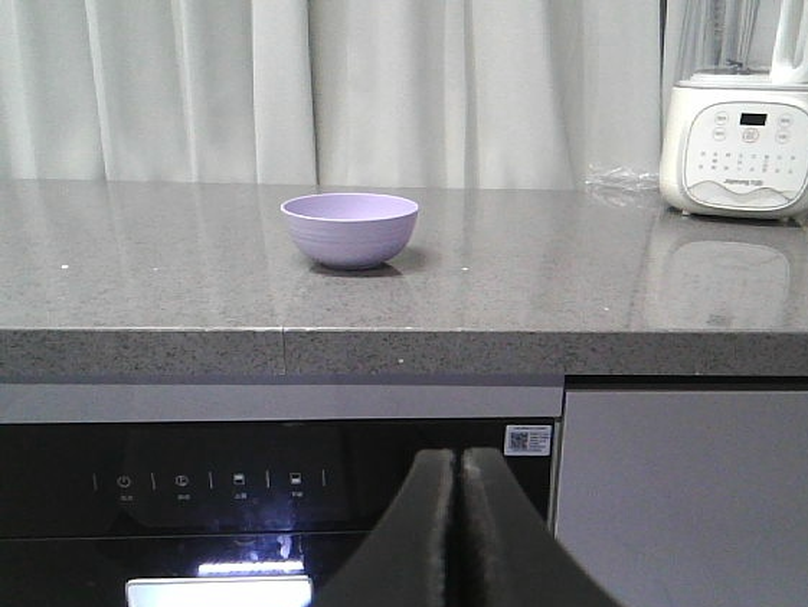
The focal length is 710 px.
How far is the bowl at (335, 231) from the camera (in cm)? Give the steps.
Real size ≈ 11.3 cm
Endpoints: (290, 231), (411, 231)
Size in the image = 411 - 290 = 121 px
Distance = focal length · real size / size in the image = 710 · 11.3 / 121 = 66.3 cm
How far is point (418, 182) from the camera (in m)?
1.149
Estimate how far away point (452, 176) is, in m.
1.152
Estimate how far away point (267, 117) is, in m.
1.099
